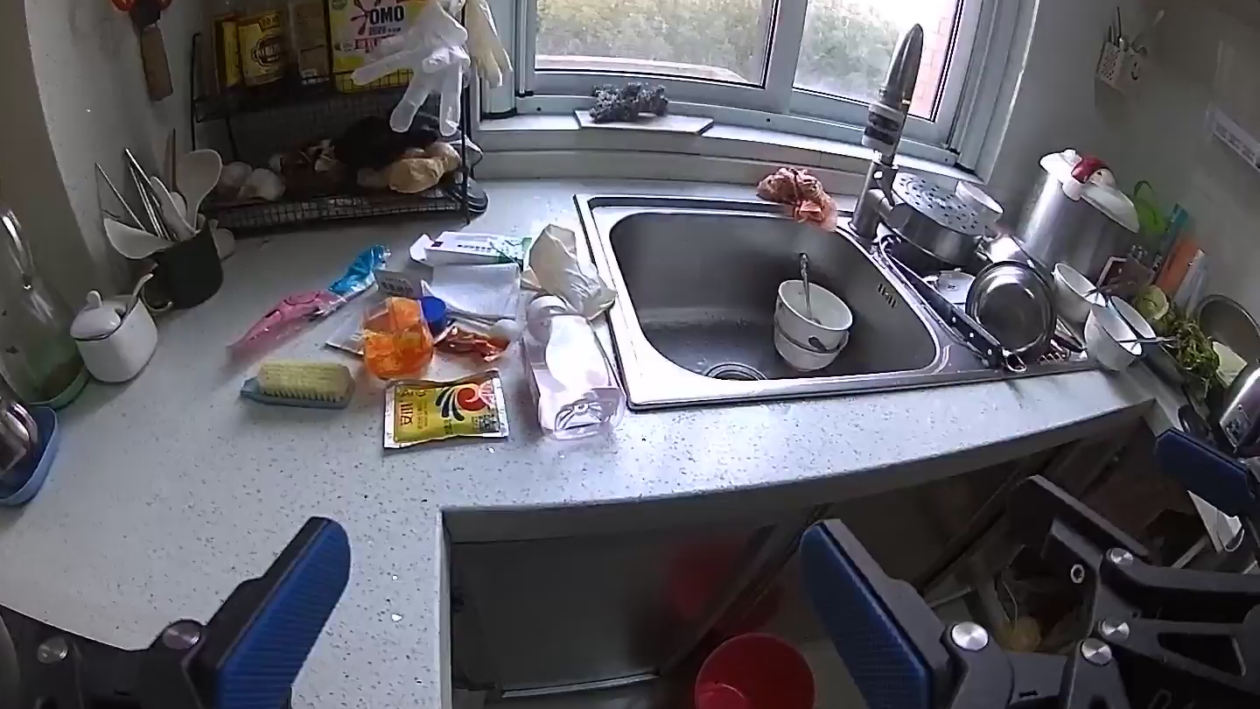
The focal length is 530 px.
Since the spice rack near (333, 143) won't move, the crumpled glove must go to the left in the image to meet it.
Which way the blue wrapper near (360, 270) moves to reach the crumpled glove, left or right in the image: right.
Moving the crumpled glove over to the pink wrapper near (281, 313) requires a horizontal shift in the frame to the left.
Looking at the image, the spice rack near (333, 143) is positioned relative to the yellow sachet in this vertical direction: up.
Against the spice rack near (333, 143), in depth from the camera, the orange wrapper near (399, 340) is closer.
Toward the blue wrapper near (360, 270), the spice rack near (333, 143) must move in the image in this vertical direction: down.
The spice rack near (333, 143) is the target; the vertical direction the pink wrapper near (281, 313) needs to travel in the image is up.
